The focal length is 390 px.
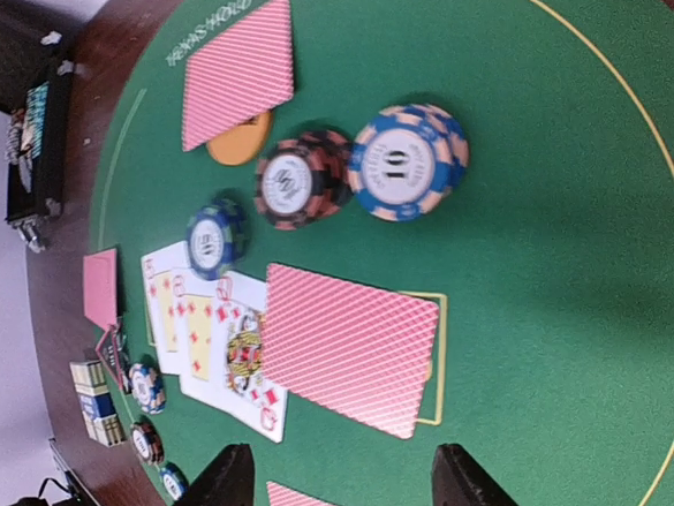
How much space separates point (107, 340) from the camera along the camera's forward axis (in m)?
0.302

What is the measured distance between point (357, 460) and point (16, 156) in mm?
716

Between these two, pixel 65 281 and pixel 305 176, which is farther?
pixel 65 281

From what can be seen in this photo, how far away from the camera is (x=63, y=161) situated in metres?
0.397

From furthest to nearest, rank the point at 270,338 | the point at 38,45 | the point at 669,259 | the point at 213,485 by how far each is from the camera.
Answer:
1. the point at 38,45
2. the point at 270,338
3. the point at 669,259
4. the point at 213,485

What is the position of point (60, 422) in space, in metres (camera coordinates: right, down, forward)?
(-0.477, 0.290, 0.513)

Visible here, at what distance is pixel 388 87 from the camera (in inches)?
6.04

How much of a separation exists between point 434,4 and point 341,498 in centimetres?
24.0

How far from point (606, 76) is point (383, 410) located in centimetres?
16.2

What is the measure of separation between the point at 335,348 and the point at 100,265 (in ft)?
0.845

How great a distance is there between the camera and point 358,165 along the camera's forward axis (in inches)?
5.84

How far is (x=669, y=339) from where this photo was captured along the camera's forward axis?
97 millimetres

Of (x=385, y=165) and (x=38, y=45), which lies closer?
(x=385, y=165)

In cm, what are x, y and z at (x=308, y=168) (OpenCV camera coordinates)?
(-1.2, -3.5, 16.2)

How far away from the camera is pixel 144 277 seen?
270mm

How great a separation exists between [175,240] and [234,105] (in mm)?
98

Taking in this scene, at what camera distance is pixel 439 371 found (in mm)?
147

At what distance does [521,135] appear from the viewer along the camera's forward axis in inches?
4.93

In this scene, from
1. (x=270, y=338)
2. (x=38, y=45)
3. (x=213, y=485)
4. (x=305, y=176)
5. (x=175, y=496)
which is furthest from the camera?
(x=38, y=45)

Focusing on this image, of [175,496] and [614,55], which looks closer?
[614,55]

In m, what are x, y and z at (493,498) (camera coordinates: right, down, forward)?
(0.031, 0.049, 0.063)

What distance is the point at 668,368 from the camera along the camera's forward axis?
97 millimetres

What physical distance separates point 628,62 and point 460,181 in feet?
0.262
